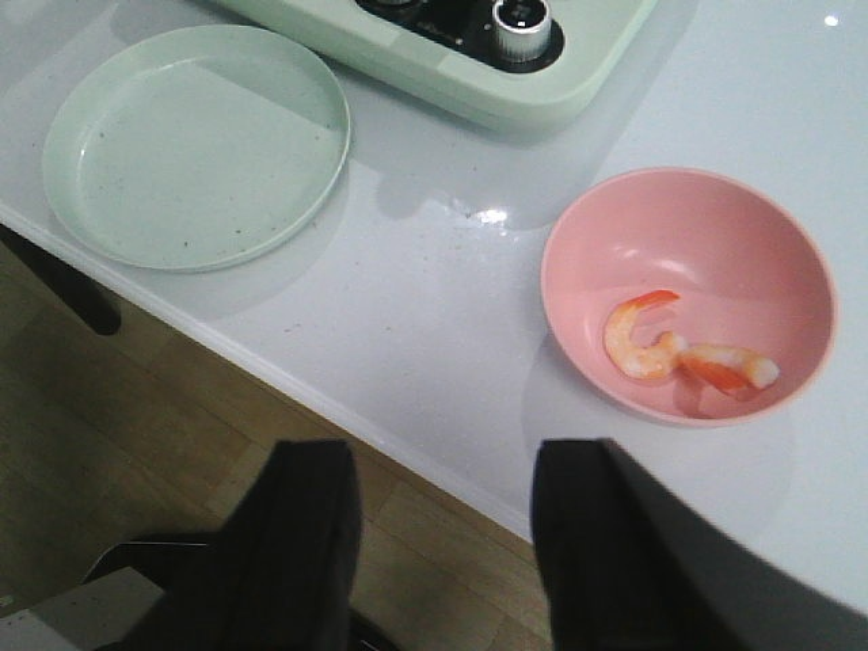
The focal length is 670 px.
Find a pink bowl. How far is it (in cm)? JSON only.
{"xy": [695, 233], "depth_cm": 36.0}
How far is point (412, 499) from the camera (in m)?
1.084
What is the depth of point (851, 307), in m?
0.373
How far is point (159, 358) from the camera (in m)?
1.220
